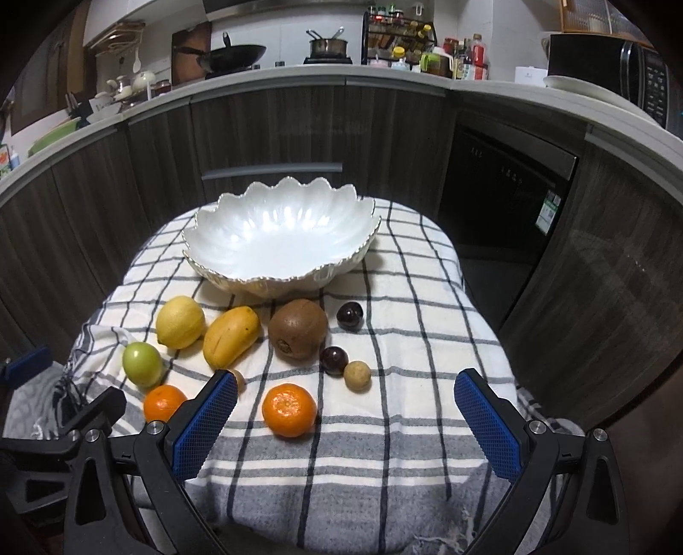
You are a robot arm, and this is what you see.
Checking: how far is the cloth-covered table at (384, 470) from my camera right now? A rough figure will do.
It's 0.18 m away.
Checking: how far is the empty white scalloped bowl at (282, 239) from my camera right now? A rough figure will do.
It's 0.42 m away.
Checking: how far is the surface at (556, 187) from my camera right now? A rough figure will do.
It's 0.35 m away.
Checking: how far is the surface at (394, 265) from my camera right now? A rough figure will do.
It's 0.38 m away.
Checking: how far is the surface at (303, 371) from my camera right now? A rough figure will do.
It's 0.25 m away.
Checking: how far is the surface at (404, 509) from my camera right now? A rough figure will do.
It's 0.15 m away.
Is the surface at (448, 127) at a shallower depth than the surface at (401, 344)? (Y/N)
N
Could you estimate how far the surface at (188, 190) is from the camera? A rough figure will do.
The depth is 0.94 m.
